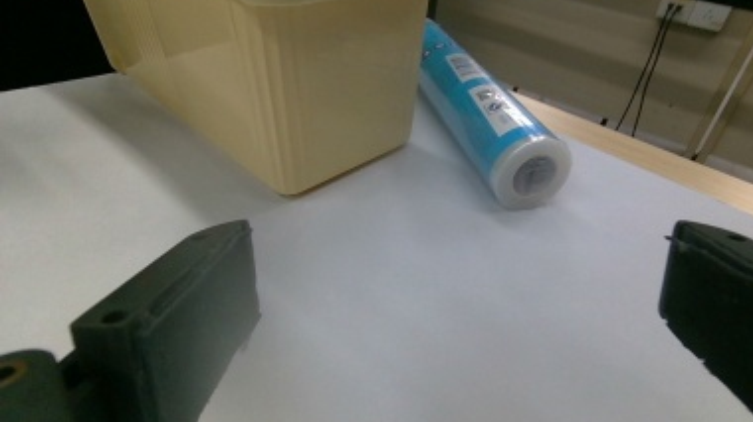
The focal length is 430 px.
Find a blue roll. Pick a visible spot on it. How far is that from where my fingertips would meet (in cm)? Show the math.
Where the fingertips would meet: at (453, 232), depth: about 11.2 cm
Blue roll: at (494, 119), depth: about 31.8 cm
Ahead = object depth - fingertip depth = 31.8 - 11.2 = 20.6 cm
Right of the fingertips: about 4.7 cm
Down from the fingertips: about -7.1 cm
Straight-line distance = sqrt(ahead^2 + right^2 + down^2) = sqrt(20.6^2 + 4.7^2 + (-7.1)^2) = 22.3 cm
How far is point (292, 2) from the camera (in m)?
0.21
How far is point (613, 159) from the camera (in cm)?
39.1
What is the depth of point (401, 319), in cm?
23.3
